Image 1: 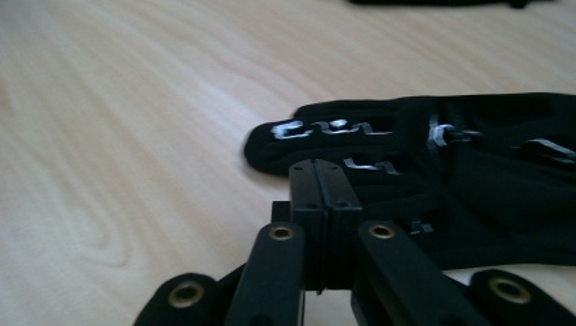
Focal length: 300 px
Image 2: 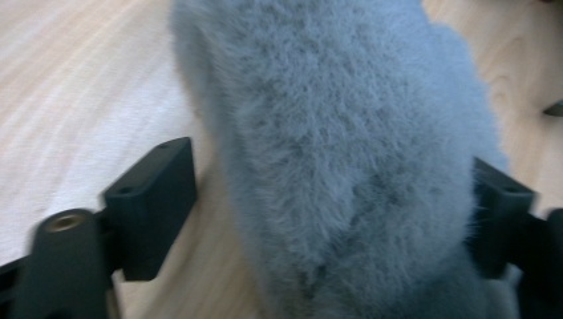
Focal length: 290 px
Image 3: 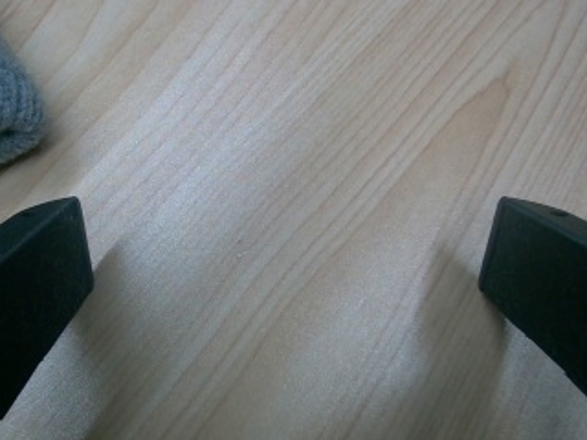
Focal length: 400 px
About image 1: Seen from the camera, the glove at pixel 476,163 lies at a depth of 15 centimeters.
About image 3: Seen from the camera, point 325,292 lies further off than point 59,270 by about 3 centimeters.
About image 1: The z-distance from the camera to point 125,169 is 15 centimeters.
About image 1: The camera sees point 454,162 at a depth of 15 centimeters.
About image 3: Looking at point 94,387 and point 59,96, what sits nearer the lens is point 94,387.
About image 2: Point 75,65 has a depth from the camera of 11 centimeters.
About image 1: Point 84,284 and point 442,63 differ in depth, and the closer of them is point 84,284.
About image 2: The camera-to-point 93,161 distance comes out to 10 centimeters.
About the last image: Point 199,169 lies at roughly 10 centimeters from the camera.
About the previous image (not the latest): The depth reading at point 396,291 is 8 centimeters.
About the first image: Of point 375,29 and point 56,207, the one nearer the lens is point 56,207.
